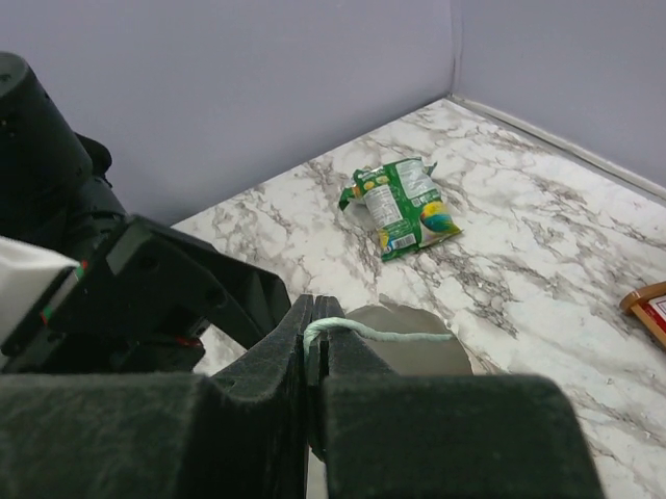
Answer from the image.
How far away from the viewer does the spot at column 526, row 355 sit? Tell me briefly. The depth of the spot at column 526, row 355 is 482 mm.
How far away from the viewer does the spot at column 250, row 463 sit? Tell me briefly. The depth of the spot at column 250, row 463 is 44 mm.
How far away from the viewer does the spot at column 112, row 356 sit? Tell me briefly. The depth of the spot at column 112, row 356 is 207 mm.
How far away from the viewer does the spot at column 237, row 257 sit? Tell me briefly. The depth of the spot at column 237, row 257 is 703 mm.
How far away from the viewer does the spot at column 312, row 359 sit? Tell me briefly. The depth of the spot at column 312, row 359 is 87 mm.
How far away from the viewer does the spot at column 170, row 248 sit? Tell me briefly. The depth of the spot at column 170, row 248 is 165 mm.
